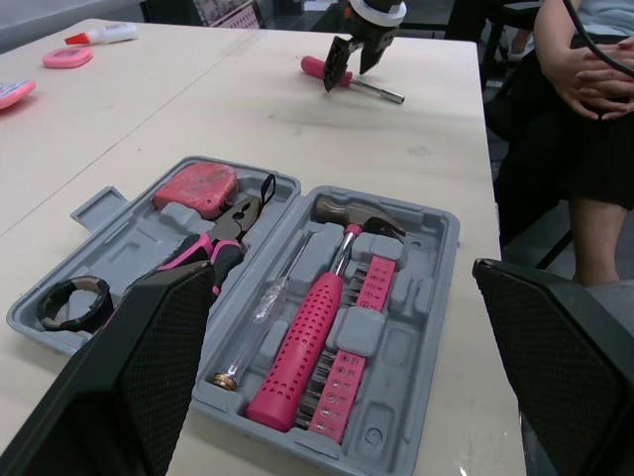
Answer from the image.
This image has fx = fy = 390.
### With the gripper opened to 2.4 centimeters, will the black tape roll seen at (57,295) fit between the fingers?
no

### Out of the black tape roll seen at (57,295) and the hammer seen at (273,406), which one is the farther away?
the black tape roll

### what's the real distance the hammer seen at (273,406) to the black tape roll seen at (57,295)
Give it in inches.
about 6.5 inches

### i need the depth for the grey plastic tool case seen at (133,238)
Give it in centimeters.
about 29.4 centimeters

